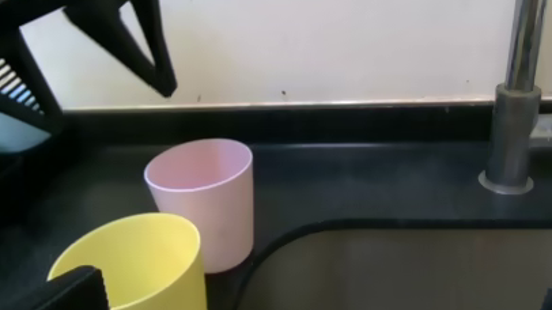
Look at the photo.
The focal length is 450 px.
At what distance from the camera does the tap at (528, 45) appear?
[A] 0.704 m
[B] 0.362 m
B
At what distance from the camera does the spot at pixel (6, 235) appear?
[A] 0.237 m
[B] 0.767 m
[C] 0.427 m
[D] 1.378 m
C
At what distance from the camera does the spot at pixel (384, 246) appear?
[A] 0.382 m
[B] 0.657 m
A
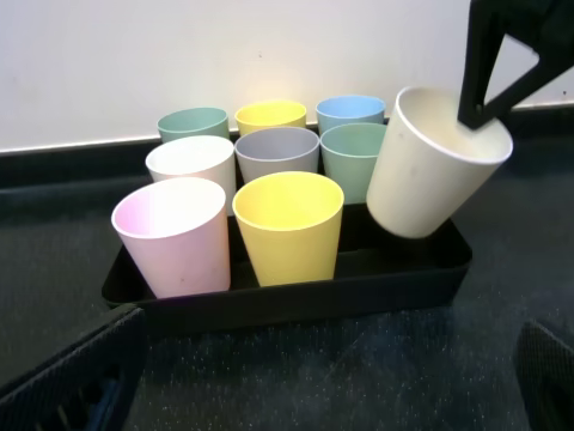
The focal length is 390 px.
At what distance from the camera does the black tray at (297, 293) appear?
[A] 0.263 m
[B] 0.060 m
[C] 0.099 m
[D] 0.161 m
A
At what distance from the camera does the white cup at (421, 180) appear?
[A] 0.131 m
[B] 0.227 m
B
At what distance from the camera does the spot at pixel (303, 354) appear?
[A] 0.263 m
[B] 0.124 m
A
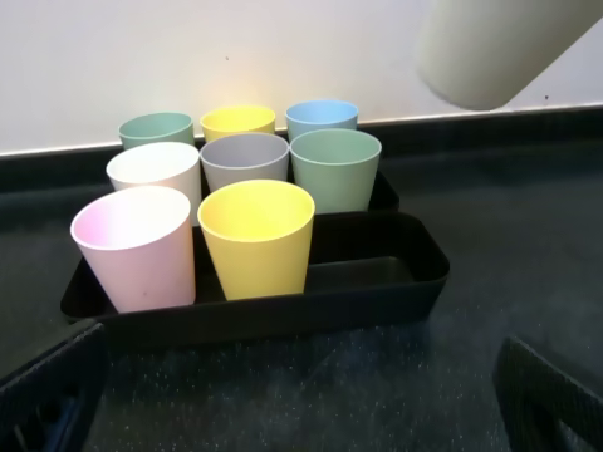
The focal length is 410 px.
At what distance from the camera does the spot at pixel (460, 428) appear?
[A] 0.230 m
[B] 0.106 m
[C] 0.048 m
A
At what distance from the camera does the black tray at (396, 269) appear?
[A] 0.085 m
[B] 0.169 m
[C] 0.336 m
C
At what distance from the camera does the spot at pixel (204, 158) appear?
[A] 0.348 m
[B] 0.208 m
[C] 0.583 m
A
